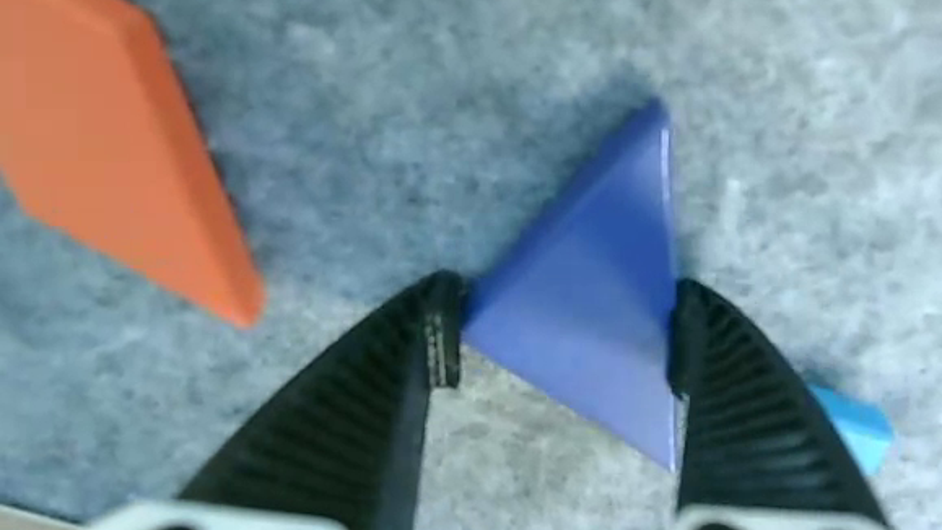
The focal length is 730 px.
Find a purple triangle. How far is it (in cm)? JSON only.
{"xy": [573, 311], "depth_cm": 11.0}
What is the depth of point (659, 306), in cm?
10.9
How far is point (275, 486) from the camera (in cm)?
8.0
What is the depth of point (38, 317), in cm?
12.3
